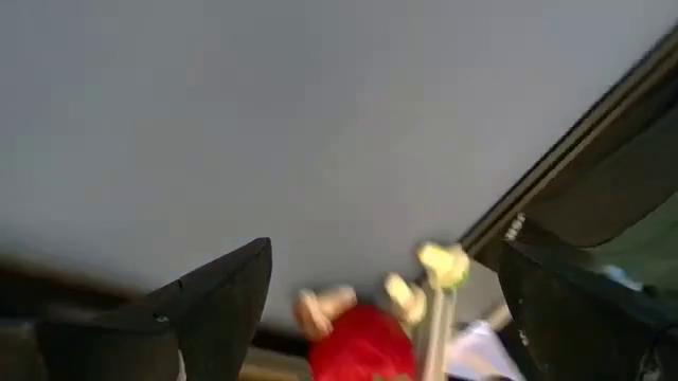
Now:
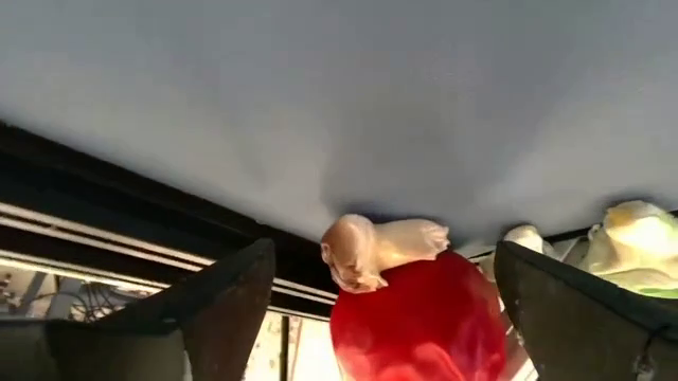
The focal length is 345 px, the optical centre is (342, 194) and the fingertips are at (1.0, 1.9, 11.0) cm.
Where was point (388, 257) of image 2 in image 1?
[329, 314]
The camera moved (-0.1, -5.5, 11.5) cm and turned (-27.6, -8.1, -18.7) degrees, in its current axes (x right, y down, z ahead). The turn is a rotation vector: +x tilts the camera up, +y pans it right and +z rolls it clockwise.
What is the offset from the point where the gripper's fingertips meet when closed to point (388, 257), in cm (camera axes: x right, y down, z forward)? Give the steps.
Match in image 1: (329, 314)
Lens distortion: small
Corrected for the turn = (329, 314) rotated by (27.6, 8.1, 18.7) degrees = (368, 143)
Parallax in y = 143 - 257 = -114 px
Pixels from centre = 143 - 194 = -51 px
Depth = (focal length × move down - pixels from centre × move ahead) / parallax = (345 × (-5.5) - (-51) × 11.5) / (-114) = (-1897.5 - (-586.5)) / (-114) = -1311 / (-114) = 11.5 cm
Right of the camera = (x - centre x) × depth / focal length = (388 - 342) × 11.5 / 345 = 1.5 cm
Down from the camera = (y - centre y) × depth / focal length = (257 - 194) × 11.5 / 345 = 2.1 cm
Offset = (right, down, depth) - fingertips = (1.5, 2.1, 11.5) - (1.0, 1.9, 11.0) = (0.5, 0.2, 0.5) cm
Between the fingers? yes
